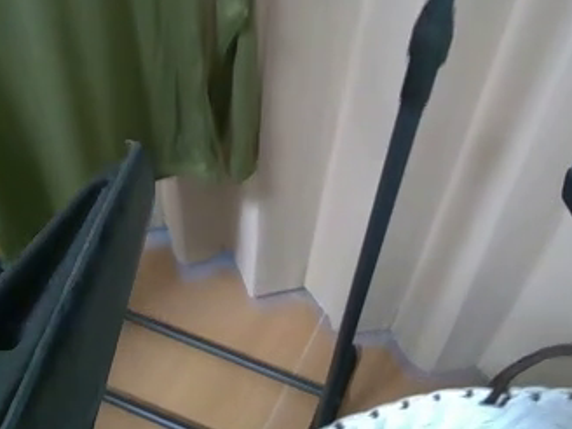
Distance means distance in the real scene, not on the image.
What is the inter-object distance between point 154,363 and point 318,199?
0.427 meters

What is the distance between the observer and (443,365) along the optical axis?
108.1 cm

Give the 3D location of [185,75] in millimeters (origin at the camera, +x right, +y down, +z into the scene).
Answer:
(-132, -187, 770)

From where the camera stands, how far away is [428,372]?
43.24 inches

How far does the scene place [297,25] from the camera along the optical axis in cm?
79.2

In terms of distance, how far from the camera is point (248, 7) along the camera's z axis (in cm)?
71.3

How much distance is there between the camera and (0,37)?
0.637 meters

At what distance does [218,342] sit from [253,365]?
86 millimetres

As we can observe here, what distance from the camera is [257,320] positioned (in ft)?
3.762

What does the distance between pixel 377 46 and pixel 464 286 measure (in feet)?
1.503

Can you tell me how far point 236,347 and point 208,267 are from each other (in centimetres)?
19.4

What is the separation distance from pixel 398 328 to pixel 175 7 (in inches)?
29.44

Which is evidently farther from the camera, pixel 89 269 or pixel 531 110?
pixel 531 110

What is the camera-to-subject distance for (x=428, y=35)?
1.461 ft

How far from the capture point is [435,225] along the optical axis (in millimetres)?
947

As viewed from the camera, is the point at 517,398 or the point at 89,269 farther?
the point at 517,398

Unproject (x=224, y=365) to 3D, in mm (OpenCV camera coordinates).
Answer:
(-111, 283, 1072)

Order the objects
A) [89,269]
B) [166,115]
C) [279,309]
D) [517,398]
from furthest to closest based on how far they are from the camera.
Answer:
[279,309], [166,115], [517,398], [89,269]

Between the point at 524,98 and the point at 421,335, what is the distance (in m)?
0.520

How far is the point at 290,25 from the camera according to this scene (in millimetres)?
799

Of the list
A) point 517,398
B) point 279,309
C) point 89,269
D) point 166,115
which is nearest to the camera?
point 89,269

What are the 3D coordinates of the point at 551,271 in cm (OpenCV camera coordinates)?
(44.2, 9.5, 90.5)

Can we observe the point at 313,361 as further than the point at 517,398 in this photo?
Yes
